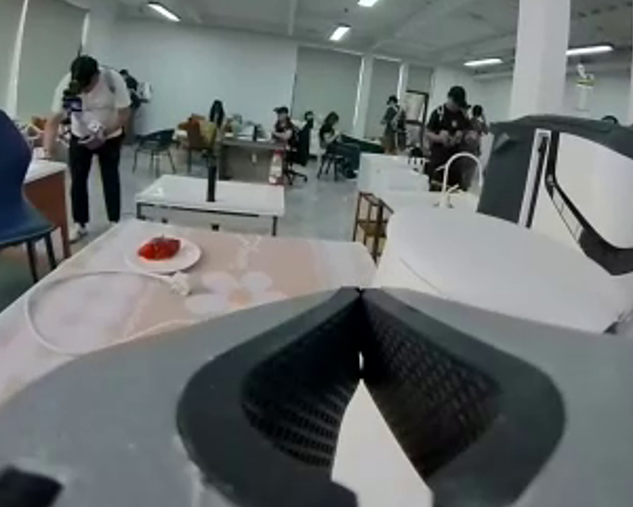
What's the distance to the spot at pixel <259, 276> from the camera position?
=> 675 mm
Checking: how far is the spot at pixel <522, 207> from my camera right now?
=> 1071 mm
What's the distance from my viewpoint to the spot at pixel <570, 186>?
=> 860 mm
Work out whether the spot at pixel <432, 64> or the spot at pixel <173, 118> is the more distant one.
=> The spot at pixel <173, 118>
